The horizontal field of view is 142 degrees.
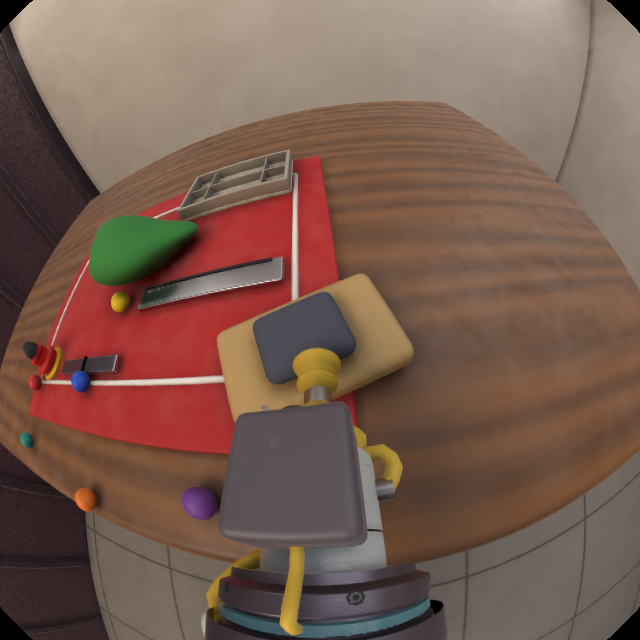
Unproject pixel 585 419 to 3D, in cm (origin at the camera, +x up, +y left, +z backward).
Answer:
(-8.3, -22.2, -12.2)

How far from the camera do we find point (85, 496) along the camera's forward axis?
135 millimetres

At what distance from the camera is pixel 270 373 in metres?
0.149

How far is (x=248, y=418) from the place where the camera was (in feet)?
0.211

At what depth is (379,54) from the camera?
2.505 feet

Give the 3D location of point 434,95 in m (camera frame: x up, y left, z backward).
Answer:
(1.220, -0.622, -0.933)

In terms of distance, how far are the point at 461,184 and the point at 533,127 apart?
5.754 feet

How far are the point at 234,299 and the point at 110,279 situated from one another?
158mm

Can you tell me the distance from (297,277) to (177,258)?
0.175 metres

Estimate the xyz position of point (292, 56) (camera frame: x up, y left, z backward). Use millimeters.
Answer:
(1261, 132, -775)

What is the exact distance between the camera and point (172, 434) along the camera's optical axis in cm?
17.5

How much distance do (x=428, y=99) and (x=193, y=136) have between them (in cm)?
131.9

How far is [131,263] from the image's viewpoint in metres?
0.224

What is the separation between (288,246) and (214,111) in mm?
1362

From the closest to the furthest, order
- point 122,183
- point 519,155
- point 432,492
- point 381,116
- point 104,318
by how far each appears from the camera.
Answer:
point 432,492 → point 104,318 → point 519,155 → point 381,116 → point 122,183

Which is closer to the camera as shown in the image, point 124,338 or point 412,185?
point 124,338

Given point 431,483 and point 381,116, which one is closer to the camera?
point 431,483

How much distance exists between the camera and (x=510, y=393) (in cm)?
15.4

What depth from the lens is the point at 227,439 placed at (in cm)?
16.9

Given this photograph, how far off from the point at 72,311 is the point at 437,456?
0.534 m

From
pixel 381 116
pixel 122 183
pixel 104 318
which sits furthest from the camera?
pixel 122 183

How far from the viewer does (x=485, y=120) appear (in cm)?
100.4

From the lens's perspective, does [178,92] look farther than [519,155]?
Yes
